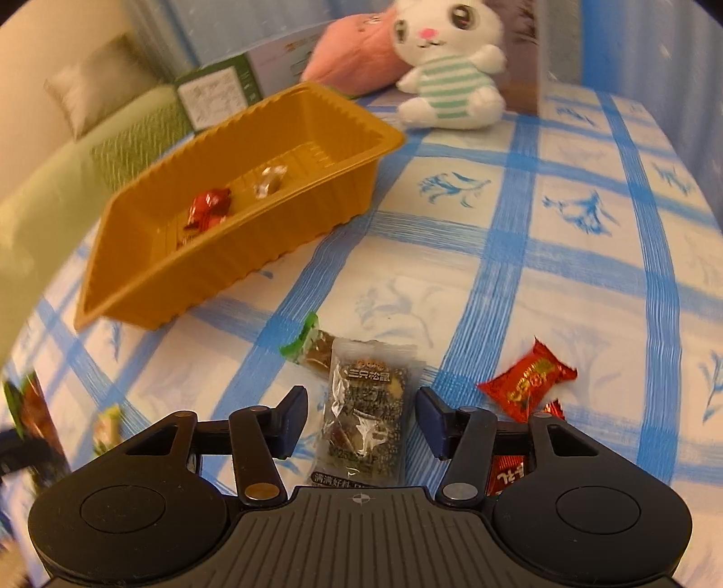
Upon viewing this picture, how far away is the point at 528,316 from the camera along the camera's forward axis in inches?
7.14

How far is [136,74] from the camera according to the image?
36.05 inches

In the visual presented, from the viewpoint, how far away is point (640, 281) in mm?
170

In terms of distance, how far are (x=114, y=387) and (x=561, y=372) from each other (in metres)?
0.32

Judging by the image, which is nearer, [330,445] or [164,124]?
[330,445]

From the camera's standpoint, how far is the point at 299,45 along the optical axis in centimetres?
41.1

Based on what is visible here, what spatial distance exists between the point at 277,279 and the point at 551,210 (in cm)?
21.6

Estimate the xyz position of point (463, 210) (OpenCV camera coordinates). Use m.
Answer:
(0.078, -0.077, 0.239)

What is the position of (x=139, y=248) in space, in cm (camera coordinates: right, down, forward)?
(-23.8, -6.9, 30.2)

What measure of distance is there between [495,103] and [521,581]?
33.3 centimetres

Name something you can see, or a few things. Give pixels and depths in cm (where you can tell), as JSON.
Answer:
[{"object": "red candy", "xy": [526, 382], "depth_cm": 14.4}, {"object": "green-ended snack", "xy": [307, 344], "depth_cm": 20.6}, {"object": "clear sesame snack packet", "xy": [363, 416]}]

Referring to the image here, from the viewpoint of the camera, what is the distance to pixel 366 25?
343mm

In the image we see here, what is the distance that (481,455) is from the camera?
7.0 centimetres

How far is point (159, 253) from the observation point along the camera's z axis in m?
0.31

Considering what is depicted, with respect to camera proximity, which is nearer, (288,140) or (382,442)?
(382,442)

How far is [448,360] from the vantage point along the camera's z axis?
17.9cm

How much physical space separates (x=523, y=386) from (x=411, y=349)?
0.220ft

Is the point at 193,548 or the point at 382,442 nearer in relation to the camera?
the point at 193,548
